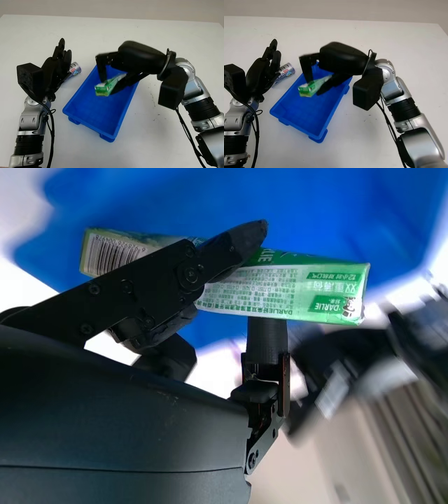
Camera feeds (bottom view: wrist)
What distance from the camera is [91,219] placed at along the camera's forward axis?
21.7 cm

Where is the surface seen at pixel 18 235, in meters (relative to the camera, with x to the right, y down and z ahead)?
(-0.167, -0.080, 0.215)

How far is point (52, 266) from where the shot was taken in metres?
0.245

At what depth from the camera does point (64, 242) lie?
0.750 ft

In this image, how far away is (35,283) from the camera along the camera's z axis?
25.7cm

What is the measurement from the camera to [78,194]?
200mm

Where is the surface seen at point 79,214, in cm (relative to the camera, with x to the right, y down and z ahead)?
(-11.7, -9.5, 21.2)

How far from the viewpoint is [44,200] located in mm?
198

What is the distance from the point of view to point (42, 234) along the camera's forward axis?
0.718ft

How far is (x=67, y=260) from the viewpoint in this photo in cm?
24.2

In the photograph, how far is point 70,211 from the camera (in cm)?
20.9

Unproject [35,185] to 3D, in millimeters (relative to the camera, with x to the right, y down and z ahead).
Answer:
(-135, -105, 189)
